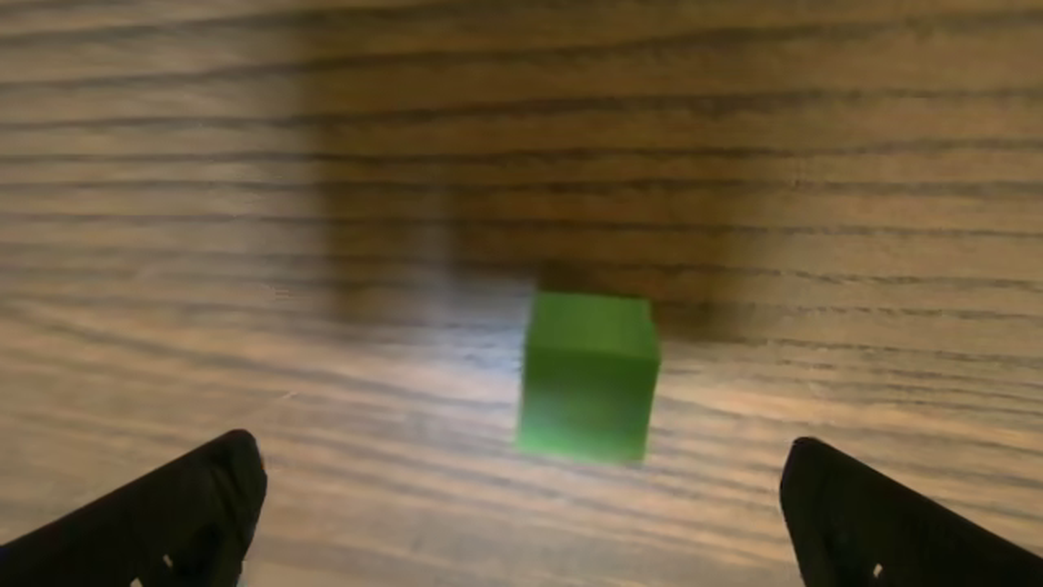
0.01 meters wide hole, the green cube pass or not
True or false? false
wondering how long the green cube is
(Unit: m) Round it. 0.04 meters
